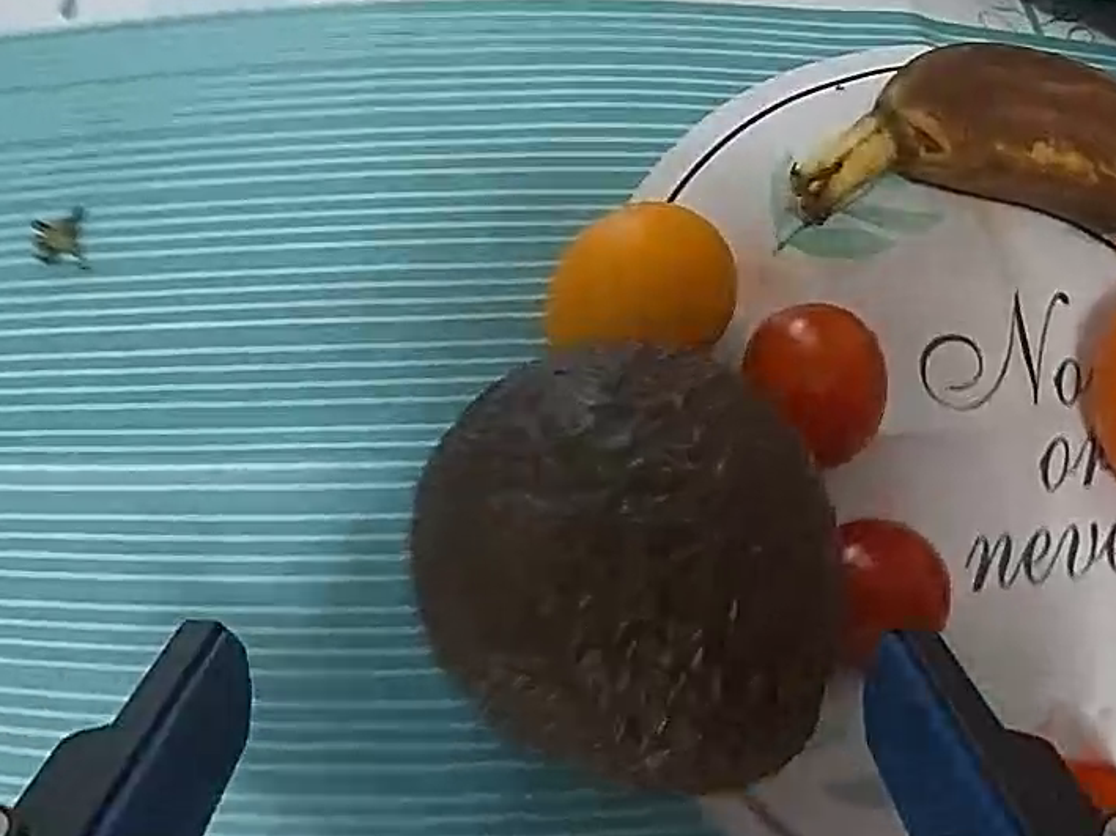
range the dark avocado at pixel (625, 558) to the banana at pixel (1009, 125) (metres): 0.133
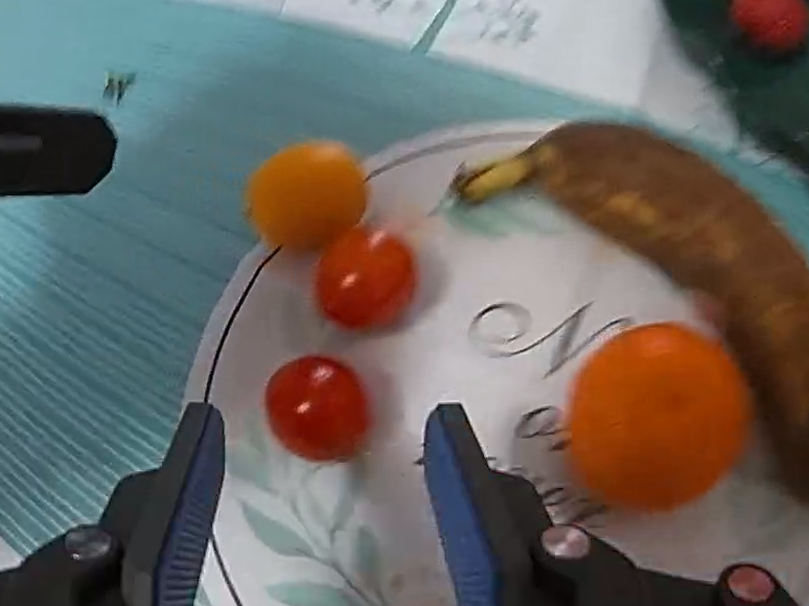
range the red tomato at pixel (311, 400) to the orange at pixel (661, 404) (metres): 0.084
